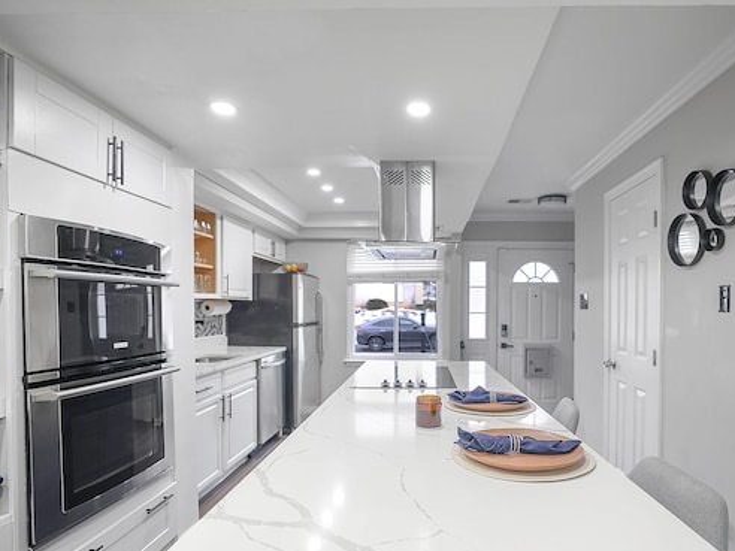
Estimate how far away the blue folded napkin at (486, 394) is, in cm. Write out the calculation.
Endpoints: (448, 396), (525, 397)
True size ~ 32.3 cm
Apparent size = sqrt((525 - 448)**2 + (397 - 396)**2) = 77 px
Focal length ~ 430 px
Depth = focal length * true size / apparent size = 430 * 32.3 / 77 = 180.4 cm
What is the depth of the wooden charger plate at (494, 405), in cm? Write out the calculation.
Endpoints: (450, 405), (530, 406)
True size ~ 32.1 cm
Apparent size = sqrt((530 - 450)**2 + (406 - 405)**2) = 80 px
Depth = focal length * true size / apparent size = 430 * 32.1 / 80 = 172.5 cm
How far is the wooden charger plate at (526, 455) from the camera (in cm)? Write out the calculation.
Endpoints: (461, 450), (583, 450)
True size ~ 31.1 cm
Apparent size = 583 - 461 = 122 px
Depth = focal length * true size / apparent size = 430 * 31.1 / 122 = 109.6 cm
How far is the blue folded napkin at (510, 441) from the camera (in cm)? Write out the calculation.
Endpoints: (456, 436), (577, 447)
True size ~ 32.3 cm
Apparent size = sqrt((577 - 456)**2 + (447 - 436)**2) = 121 px
Depth = focal length * true size / apparent size = 430 * 32.3 / 121 = 114.8 cm
